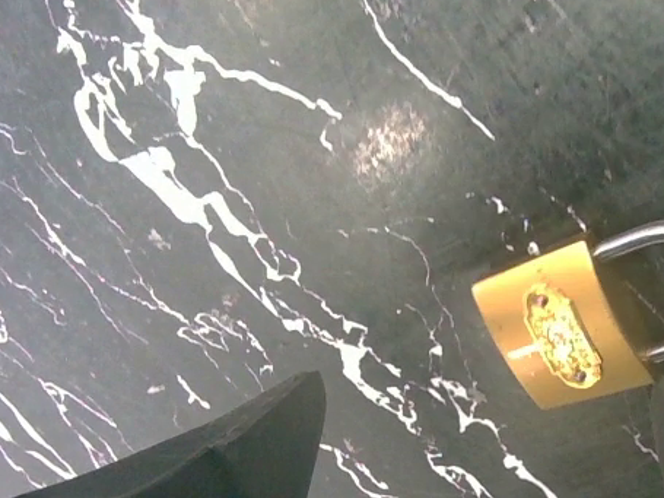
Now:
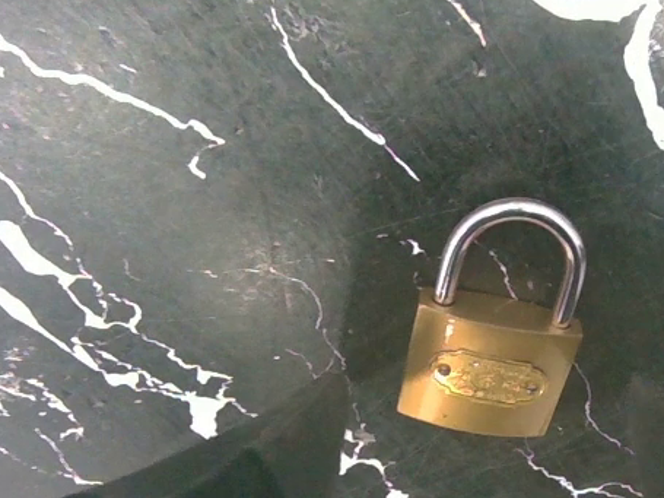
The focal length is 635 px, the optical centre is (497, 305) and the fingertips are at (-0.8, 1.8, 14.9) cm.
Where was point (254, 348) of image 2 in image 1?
[381, 301]
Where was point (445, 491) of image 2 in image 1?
[556, 463]
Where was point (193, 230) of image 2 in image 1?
[327, 194]
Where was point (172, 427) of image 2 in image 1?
[330, 370]
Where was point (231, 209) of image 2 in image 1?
[352, 175]
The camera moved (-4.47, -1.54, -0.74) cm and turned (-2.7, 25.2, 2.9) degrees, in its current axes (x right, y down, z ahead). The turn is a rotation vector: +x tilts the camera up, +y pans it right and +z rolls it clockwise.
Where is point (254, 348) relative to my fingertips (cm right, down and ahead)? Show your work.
Match in image 1: (381, 301)
Lens distortion: small
With the camera's turn undone = (381, 301) rotated by (2.7, -25.2, -2.9) degrees = (42, 282)
Disparity in x = 42 - 254 = -212 px
Pixels from centre = 42 - 497 = -455 px
Depth = (focal length * move right - pixels from centre * move ahead) / disparity = (635 * (-4.47) - (-455) * (-0.74)) / (-212) = (-2838.45 - 336.7) / (-212) = -3175.15 / (-212) = 15.0 cm
Right of the camera = (x - centre x) * depth / focal length = (254 - 497) * 15.0 / 635 = -5.7 cm
Down from the camera = (y - centre y) * depth / focal length = (348 - 305) * 15.0 / 635 = 1.0 cm
From the fingertips = (right, down, depth) - fingertips = (-5.7, 1.0, 15.0) - (-0.8, 1.8, 14.9) = (-4.9, -0.8, 0.1) cm
Would the fingertips close on that exact spot? maybe
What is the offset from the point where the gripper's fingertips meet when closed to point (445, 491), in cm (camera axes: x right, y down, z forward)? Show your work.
Match in image 1: (556, 463)
Lens distortion: small
With the camera's turn undone = (556, 463) rotated by (2.7, -25.2, -2.9) degrees = (276, 443)
Disparity in x = 276 - 445 = -169 px
Pixels from centre = 276 - 497 = -221 px
Depth = (focal length * move right - pixels from centre * move ahead) / disparity = (635 * (-4.47) - (-221) * (-0.74)) / (-169) = (-2838.45 - 163.54) / (-169) = -3001.99 / (-169) = 17.8 cm
Right of the camera = (x - centre x) * depth / focal length = (445 - 497) * 17.8 / 635 = -1.5 cm
Down from the camera = (y - centre y) * depth / focal length = (491 - 305) * 17.8 / 635 = 5.2 cm
From the fingertips = (right, down, depth) - fingertips = (-1.5, 5.2, 17.8) - (-0.8, 1.8, 14.9) = (-0.7, 3.4, 2.9) cm
Would the fingertips close on that exact spot? no
